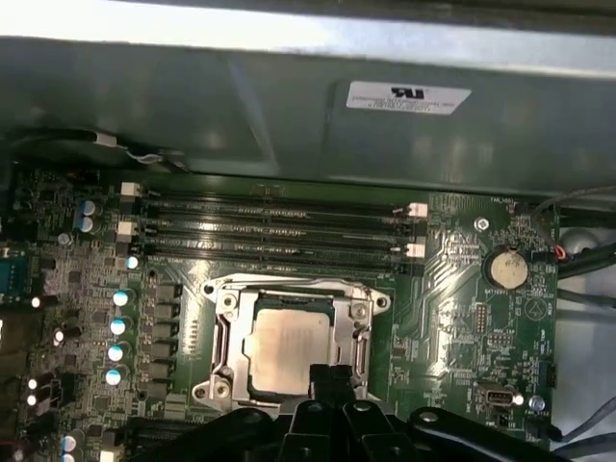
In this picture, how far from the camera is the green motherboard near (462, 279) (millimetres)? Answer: Around 207 mm.
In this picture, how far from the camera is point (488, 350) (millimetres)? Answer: Around 206 mm.
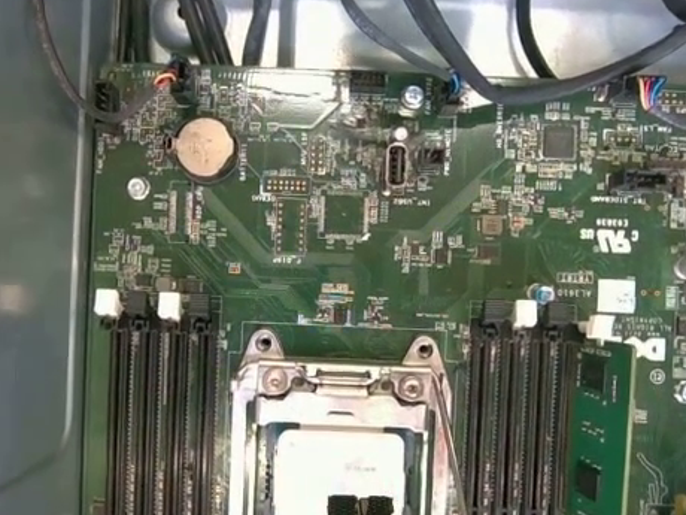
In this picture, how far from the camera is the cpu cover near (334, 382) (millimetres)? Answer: Around 198 mm.
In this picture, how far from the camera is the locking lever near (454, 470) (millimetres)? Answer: Around 201 mm.
